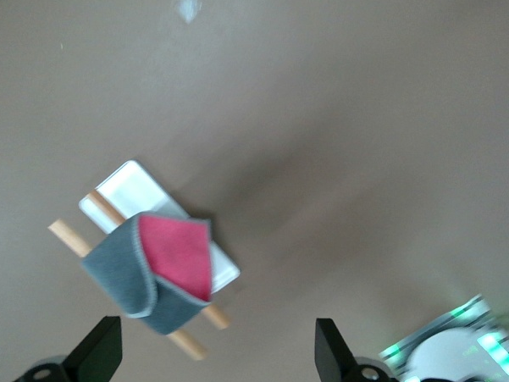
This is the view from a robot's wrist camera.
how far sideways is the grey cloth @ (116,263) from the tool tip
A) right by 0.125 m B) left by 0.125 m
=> B) left by 0.125 m
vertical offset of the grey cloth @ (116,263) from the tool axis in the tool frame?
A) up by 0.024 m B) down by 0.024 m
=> B) down by 0.024 m
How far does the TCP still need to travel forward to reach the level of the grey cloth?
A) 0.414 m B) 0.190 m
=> B) 0.190 m
